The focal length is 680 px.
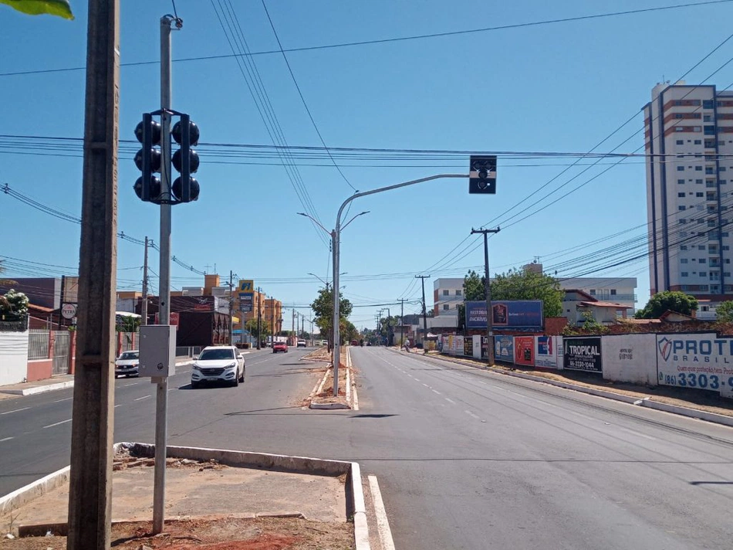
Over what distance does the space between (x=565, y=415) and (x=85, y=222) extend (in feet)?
53.0

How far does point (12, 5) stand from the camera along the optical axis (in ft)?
8.30

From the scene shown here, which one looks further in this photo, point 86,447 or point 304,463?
point 304,463

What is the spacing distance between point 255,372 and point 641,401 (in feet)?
77.8

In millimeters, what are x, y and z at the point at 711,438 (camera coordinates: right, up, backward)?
(7463, -3527, -14656)

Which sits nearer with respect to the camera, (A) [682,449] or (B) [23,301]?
(A) [682,449]

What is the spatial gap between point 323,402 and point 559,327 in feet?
197

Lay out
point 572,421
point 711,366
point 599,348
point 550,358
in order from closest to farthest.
point 572,421 < point 711,366 < point 599,348 < point 550,358

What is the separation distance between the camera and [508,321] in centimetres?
7600

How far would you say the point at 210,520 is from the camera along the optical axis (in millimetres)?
7152

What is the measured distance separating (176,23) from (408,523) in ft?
20.7

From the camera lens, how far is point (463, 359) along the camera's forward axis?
66375 millimetres

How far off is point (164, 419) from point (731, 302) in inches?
2857

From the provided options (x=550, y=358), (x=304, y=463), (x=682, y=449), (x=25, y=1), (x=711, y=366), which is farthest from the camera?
(x=550, y=358)

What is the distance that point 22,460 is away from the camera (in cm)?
1173

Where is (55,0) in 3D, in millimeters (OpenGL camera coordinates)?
(-1142, 1007, -2488)

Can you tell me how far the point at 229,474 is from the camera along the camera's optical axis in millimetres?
10438

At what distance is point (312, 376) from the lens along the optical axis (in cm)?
3631

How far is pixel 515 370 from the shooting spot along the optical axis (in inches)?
1726

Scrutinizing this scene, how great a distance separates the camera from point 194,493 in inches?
357

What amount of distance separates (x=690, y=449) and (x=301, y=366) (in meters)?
36.8

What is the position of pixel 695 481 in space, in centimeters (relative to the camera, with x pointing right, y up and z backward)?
(466, -292, -961)

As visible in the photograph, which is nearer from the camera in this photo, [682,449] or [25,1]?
[25,1]
